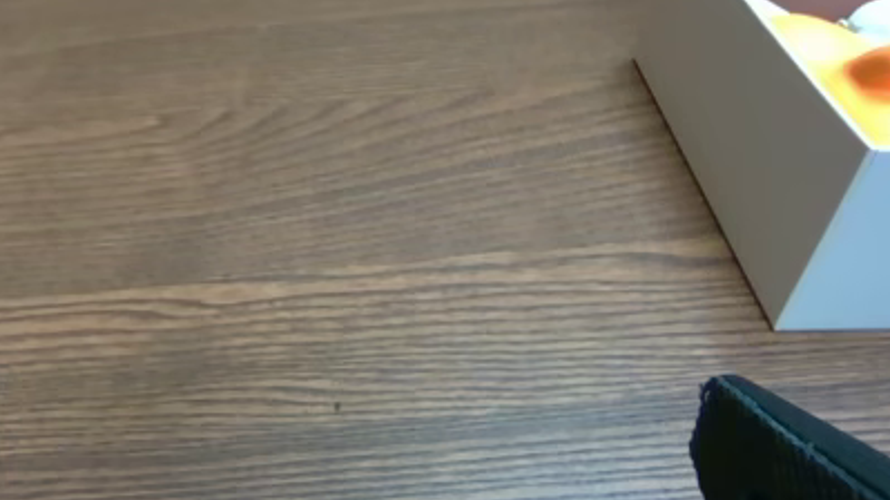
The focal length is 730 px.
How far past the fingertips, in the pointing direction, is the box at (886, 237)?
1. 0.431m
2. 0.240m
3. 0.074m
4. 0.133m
4
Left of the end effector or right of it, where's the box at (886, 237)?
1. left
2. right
2
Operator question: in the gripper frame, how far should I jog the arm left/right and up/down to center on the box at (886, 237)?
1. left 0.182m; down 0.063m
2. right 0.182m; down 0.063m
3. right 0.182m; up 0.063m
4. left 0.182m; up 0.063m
2
